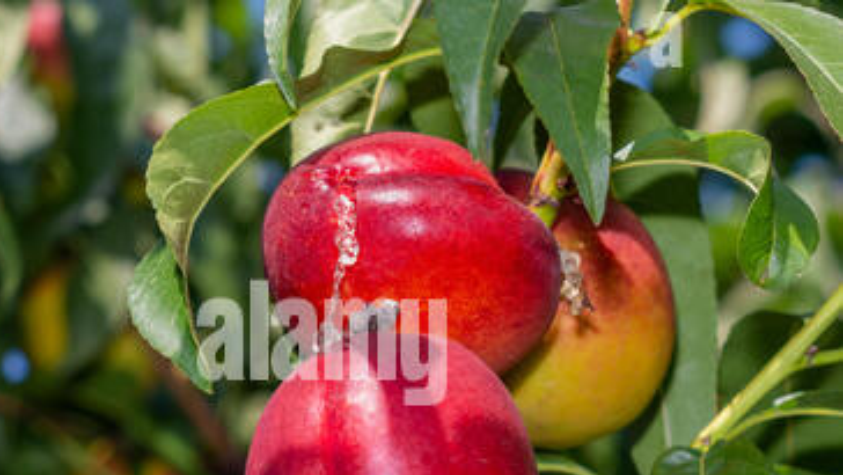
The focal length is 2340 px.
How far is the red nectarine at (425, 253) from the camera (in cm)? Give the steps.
Opposite edges: (271, 199), (561, 283)
True size ≈ 6.5 cm
Size in the image = √((561 - 271)² + (283 - 199)²) = 302 px
Distance from the camera = focal length · true size / size in the image = 2340 · 6.5 / 302 = 50.4 cm
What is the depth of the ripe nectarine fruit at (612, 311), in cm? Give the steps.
Opposite edges: (615, 198), (541, 448)
True size ≈ 6.0 cm
Size in the image = √((615 - 541)² + (448 - 198)²) = 261 px
Distance from the camera = focal length · true size / size in the image = 2340 · 6.0 / 261 = 53.8 cm
